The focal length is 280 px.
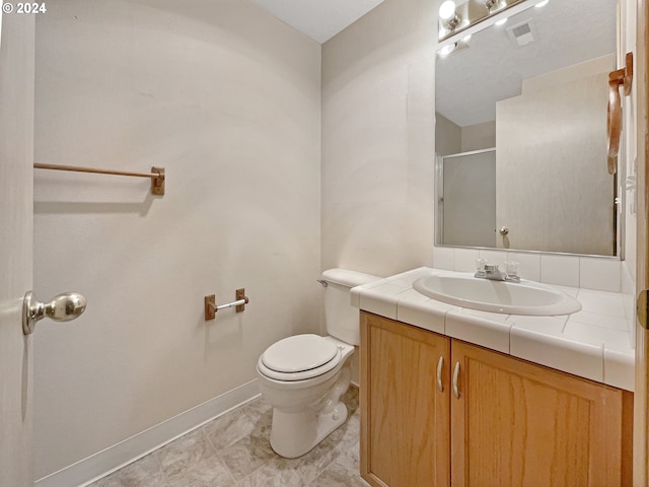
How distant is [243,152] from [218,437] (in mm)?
1540

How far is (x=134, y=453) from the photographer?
1.28 meters

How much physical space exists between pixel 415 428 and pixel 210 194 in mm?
1405

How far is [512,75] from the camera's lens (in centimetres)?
121

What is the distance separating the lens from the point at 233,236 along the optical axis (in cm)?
160

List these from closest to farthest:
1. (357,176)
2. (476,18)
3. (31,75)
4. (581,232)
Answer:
1. (31,75)
2. (581,232)
3. (476,18)
4. (357,176)

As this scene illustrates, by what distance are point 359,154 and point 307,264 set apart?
2.74ft

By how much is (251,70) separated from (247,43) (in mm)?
150

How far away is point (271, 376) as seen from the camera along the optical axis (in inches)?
47.5

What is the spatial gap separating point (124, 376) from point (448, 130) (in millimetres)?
1956

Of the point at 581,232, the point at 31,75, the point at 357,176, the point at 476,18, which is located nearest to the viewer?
the point at 31,75

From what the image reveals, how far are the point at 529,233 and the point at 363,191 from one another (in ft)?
3.00

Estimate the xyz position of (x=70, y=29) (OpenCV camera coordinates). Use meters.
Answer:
(-1.00, -0.84, 1.09)

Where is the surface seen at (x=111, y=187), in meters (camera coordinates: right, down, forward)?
(-0.93, -0.24, 1.20)

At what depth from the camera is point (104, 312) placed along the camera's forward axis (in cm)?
119

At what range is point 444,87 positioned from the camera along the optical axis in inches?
56.1

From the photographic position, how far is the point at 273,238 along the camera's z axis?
179 cm

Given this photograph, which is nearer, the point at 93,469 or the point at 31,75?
the point at 31,75

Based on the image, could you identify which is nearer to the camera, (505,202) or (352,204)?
(505,202)

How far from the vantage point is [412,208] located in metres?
1.54

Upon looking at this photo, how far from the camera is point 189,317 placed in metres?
1.44

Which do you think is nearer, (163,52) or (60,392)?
(60,392)

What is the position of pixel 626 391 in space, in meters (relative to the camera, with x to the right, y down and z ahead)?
(0.62, 0.30, 0.56)
